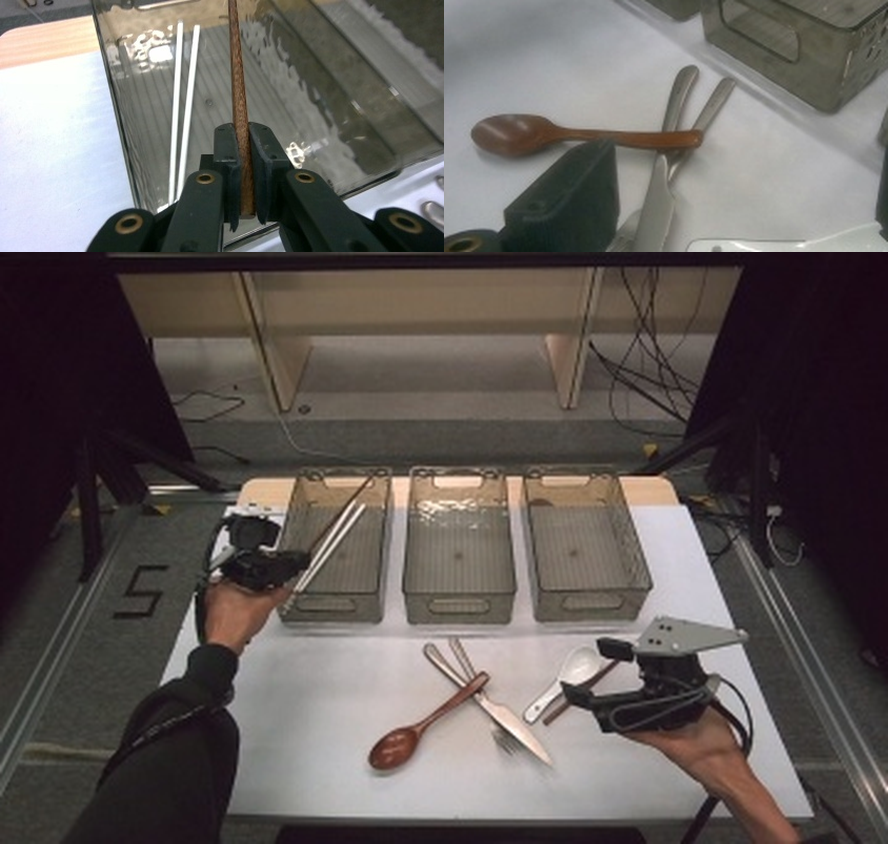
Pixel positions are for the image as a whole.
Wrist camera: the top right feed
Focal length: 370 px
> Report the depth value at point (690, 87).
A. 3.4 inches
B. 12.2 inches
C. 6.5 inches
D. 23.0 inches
B
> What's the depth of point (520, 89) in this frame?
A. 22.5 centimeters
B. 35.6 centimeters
B
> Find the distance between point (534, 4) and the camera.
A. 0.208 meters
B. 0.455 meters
B
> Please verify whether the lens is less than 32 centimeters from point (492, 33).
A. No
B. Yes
A
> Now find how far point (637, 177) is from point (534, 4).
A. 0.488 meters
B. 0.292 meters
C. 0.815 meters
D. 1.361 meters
B
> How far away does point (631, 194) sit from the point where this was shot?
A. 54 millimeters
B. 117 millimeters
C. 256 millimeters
C
